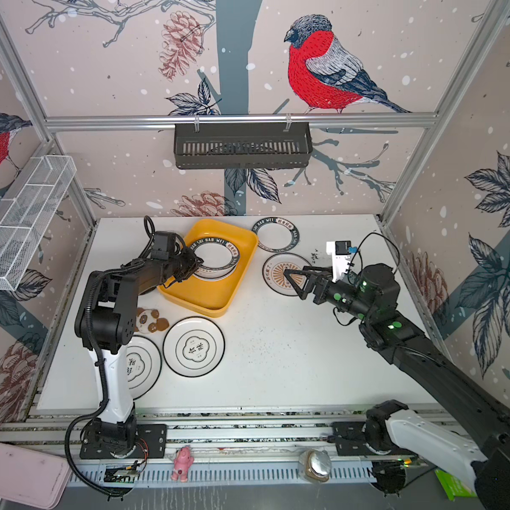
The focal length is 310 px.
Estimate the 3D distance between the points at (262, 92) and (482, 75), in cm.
57.4
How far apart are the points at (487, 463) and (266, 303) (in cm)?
62.7
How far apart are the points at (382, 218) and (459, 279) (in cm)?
43.1
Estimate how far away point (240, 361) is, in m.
0.872
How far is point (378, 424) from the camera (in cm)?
65.9
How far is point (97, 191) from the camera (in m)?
1.168
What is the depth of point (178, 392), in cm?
82.1
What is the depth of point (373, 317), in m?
0.593
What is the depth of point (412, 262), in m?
1.105
